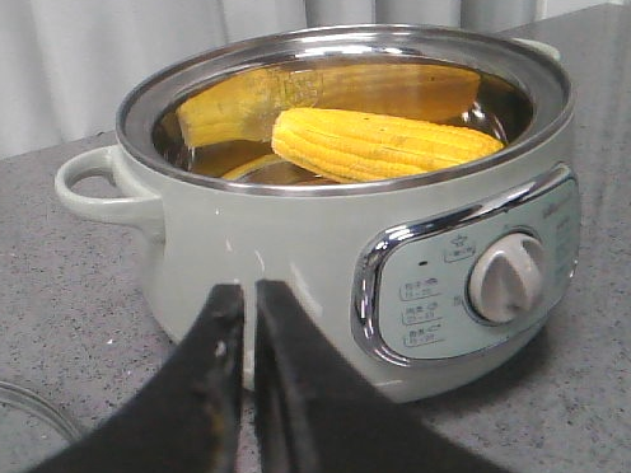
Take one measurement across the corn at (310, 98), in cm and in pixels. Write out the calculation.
True span: about 19.2 cm
Edges: (177, 114), (479, 79)
Span in the image = sqrt((479 - 177)^2 + (114 - 79)^2) = 304 px
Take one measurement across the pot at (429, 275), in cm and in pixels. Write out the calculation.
True span: about 23.2 cm
Edges: (75, 212), (579, 212)
Span in the image = 579 - 75 = 504 px
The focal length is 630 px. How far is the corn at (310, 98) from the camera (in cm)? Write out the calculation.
Depth = focal length * true span / span in the image = 630 * 19.2 / 304 = 39.8 cm
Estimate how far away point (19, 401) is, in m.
0.364
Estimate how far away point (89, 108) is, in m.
0.685
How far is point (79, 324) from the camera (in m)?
0.419
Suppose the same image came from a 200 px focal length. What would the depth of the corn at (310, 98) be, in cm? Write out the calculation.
Depth = focal length * true span / span in the image = 200 * 19.2 / 304 = 12.6 cm
